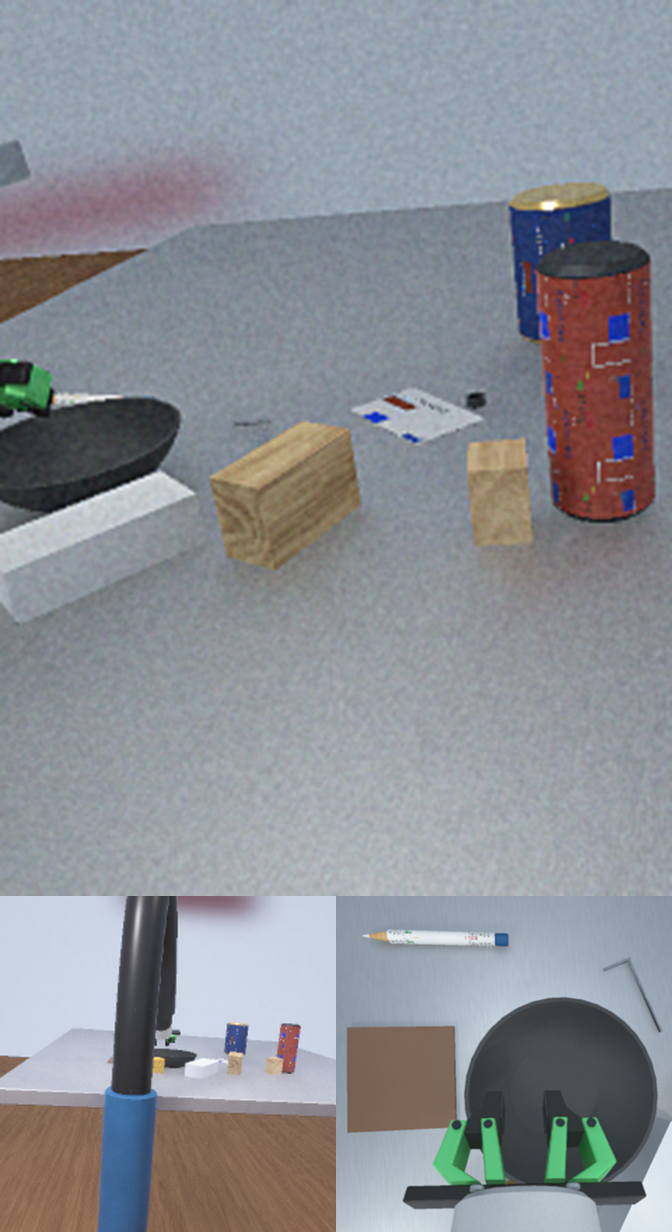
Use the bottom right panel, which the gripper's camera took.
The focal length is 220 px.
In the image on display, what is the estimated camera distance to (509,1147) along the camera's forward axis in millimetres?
165

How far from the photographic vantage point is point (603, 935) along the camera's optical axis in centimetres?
18.9

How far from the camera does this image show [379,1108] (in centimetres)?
18.5

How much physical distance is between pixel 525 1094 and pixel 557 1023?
0.209 ft

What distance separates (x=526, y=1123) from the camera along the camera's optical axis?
181mm

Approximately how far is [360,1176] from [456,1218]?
0.150 metres

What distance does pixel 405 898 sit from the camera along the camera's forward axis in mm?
194

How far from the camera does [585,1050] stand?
17.8 centimetres

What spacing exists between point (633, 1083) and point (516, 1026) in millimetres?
100

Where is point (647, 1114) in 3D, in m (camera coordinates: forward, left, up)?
(0.150, -0.105, -0.037)

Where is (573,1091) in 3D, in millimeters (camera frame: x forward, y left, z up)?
(181, -60, -23)

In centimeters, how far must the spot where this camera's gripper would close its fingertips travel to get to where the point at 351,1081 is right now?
14.3

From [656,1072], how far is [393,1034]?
0.227m

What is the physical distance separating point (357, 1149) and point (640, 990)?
27.4 centimetres

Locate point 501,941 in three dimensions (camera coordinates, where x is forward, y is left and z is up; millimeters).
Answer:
(182, 2, 101)

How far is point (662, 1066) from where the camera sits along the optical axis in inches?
7.22

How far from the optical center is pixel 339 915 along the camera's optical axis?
19.4 cm

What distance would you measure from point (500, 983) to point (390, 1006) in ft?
0.301

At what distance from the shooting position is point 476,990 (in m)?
0.190
